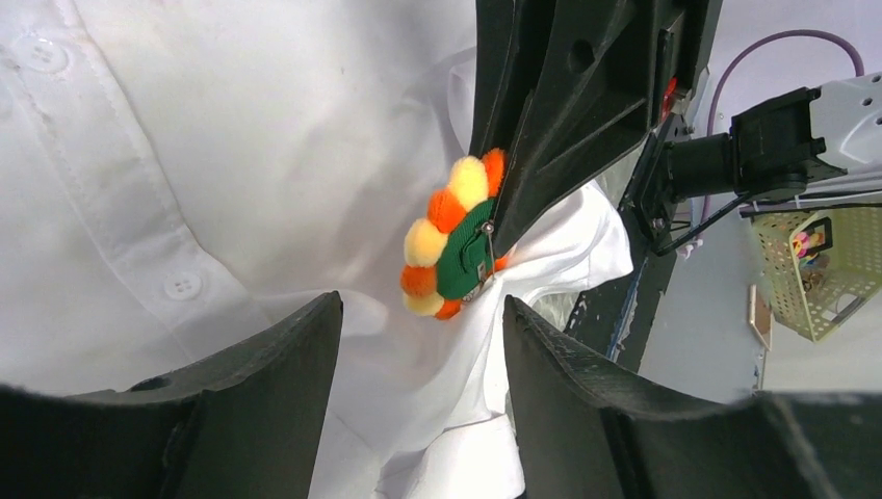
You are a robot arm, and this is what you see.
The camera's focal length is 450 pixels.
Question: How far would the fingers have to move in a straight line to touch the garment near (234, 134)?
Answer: approximately 102 millimetres

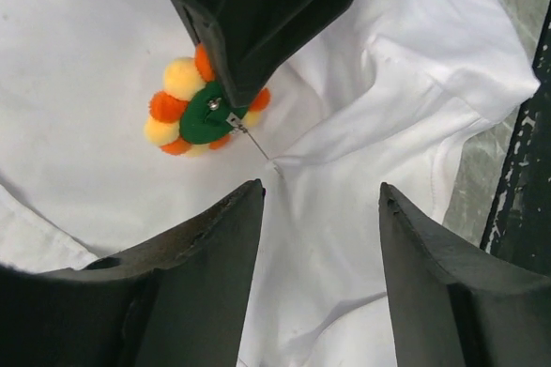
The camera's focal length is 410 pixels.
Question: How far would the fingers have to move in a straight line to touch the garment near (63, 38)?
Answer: approximately 170 millimetres

